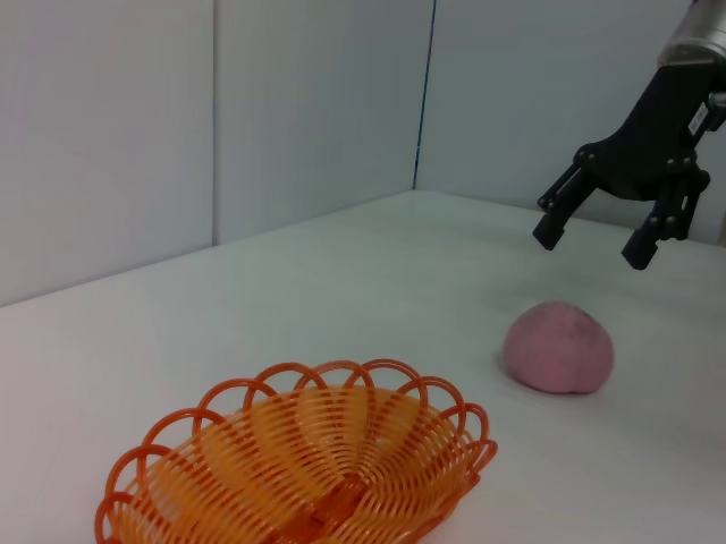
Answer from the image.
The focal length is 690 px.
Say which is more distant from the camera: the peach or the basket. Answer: the peach
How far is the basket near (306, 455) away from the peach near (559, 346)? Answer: 0.170 m
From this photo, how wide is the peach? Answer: 0.063 m
